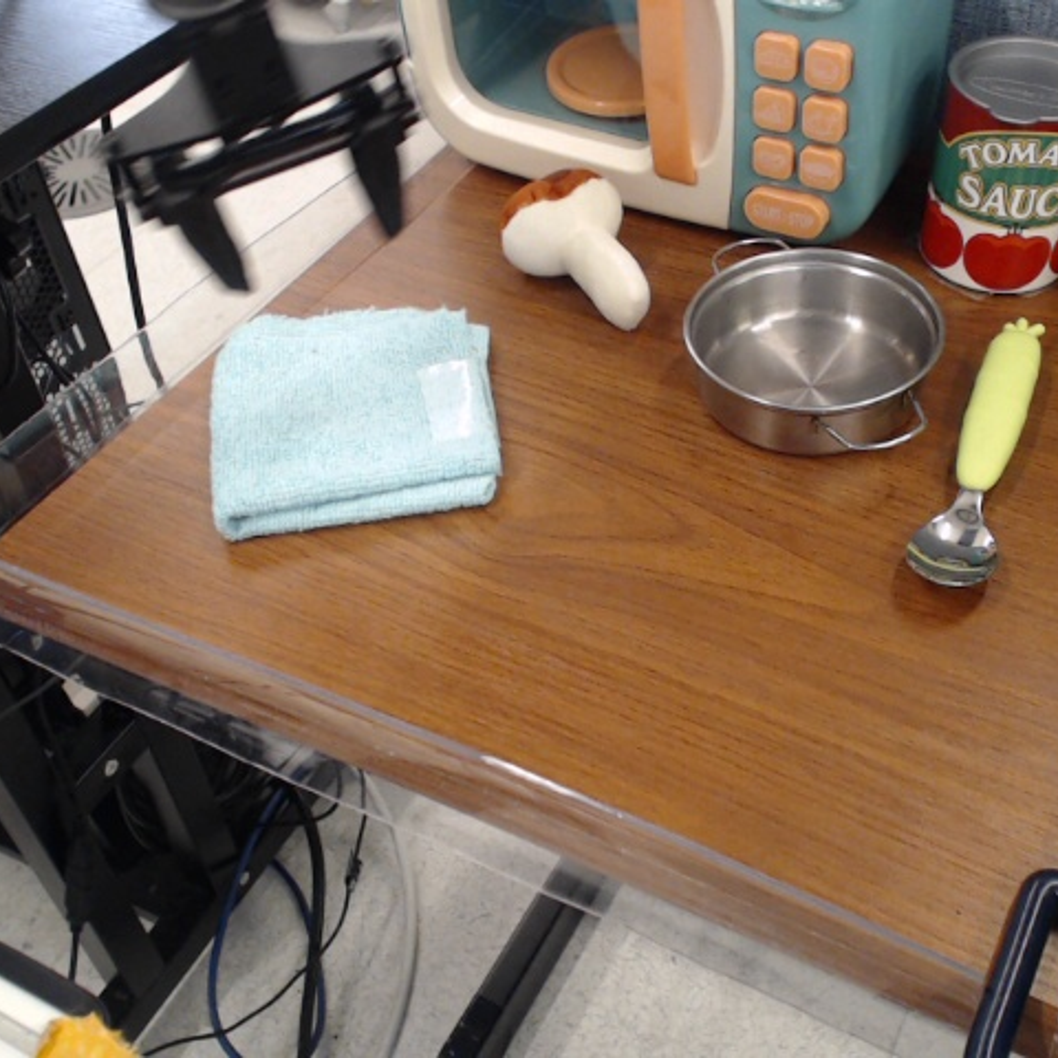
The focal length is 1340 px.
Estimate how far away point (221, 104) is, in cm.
41.7
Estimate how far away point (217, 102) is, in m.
0.415
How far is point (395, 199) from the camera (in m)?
0.471
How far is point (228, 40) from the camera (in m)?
0.402
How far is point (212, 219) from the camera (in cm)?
44.3
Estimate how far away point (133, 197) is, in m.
0.435
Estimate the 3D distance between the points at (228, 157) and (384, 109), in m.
0.054
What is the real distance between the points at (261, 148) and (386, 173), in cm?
4.1
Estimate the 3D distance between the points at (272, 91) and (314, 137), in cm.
2.8
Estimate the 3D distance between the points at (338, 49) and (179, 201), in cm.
7.2
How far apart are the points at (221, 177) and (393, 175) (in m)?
0.056
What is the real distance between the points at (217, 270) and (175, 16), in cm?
9.6
